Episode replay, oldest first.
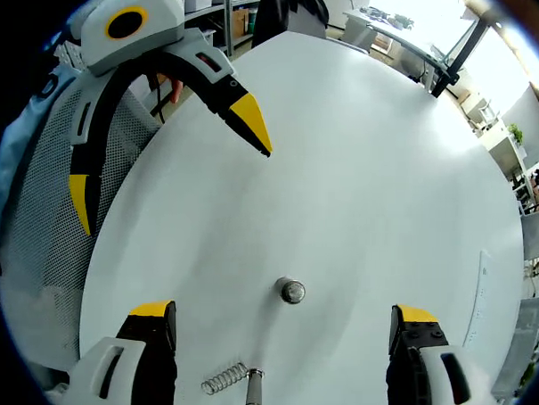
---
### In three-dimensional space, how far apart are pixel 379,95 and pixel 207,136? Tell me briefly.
Going straight from pixel 379,95 to pixel 207,136 covers 30.4 centimeters.

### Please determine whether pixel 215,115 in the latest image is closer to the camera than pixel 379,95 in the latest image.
yes

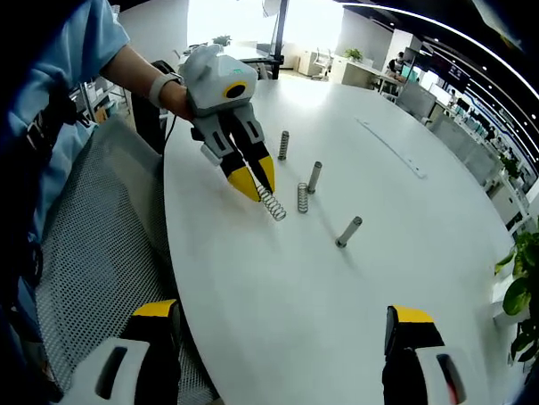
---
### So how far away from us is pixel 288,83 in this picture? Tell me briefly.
Pixel 288,83 has a depth from the camera of 73.2 centimeters.

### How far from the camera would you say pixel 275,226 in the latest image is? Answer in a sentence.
Pixel 275,226 in the latest image sits 26.4 centimeters from the camera.

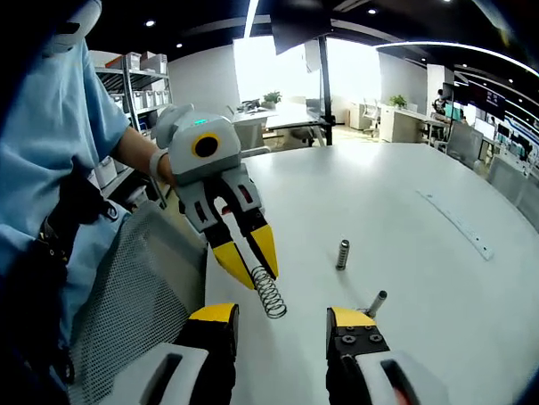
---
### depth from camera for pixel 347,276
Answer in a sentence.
Relative to the camera, pixel 347,276 sits at a depth of 26.3 centimeters.

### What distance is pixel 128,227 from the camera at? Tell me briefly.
Pixel 128,227 has a depth from the camera of 23.2 centimeters.

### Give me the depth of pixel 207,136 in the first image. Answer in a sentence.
From where the picture was taken, pixel 207,136 in the first image is about 20.5 centimeters away.

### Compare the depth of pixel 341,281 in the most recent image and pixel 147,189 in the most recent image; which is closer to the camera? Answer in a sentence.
In the comparison between pixel 341,281 in the most recent image and pixel 147,189 in the most recent image, the closer to the camera is pixel 341,281 in the most recent image.

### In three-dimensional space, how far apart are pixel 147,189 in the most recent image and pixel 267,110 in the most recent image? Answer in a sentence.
Measured in 3D, the distance from pixel 147,189 in the most recent image to pixel 267,110 in the most recent image is 220.0 centimeters.

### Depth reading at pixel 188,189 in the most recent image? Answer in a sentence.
From where the picture was taken, pixel 188,189 in the most recent image is about 18.8 centimeters away.

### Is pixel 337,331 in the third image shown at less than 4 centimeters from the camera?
no

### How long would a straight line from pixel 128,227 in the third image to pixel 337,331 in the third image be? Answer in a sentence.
The actual distance between pixel 128,227 in the third image and pixel 337,331 in the third image is close to 30.1 centimeters.

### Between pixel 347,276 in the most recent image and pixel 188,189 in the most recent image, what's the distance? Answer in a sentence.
The real-world distance between pixel 347,276 in the most recent image and pixel 188,189 in the most recent image is approximately 25.8 centimeters.

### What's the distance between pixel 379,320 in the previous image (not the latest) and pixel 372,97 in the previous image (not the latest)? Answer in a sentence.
From pixel 379,320 in the previous image (not the latest) to pixel 372,97 in the previous image (not the latest) it is 105.6 centimeters.

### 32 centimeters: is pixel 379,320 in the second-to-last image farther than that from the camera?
no

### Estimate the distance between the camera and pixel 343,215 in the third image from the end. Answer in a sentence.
In camera coordinates, pixel 343,215 in the third image from the end has a depth of 17.7 centimeters.

